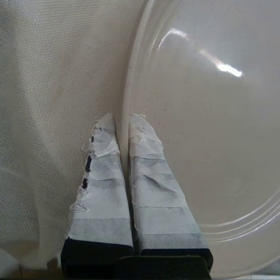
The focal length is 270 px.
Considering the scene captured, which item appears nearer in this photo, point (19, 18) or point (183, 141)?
point (19, 18)

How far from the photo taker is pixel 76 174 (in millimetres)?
131

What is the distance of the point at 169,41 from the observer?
0.157m

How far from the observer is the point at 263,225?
0.221 m

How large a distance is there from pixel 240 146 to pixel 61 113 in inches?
5.48

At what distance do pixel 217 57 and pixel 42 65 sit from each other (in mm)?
118

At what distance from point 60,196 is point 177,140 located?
85 millimetres

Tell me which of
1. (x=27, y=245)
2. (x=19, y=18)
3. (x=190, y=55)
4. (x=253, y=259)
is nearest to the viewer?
(x=19, y=18)

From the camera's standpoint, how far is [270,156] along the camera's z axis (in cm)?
21.9

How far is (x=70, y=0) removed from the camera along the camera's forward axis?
0.114 metres

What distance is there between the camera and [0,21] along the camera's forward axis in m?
0.101

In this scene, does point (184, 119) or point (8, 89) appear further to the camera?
point (184, 119)

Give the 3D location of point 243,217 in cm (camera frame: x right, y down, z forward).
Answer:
(7.8, 6.0, 21.8)

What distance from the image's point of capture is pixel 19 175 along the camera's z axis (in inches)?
4.86

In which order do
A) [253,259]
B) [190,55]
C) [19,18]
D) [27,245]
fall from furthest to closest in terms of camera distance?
[253,259]
[190,55]
[27,245]
[19,18]

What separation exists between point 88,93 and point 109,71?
0.016 meters

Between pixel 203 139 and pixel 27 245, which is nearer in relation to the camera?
pixel 27 245

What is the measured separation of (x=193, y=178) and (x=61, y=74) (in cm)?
12.0

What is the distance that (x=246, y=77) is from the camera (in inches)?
7.75

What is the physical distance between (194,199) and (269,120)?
8.1 cm

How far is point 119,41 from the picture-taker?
0.427ft

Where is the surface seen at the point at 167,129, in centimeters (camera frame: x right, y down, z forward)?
(1.6, -0.6, 17.4)

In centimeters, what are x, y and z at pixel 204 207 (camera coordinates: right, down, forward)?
(4.6, 4.9, 20.3)
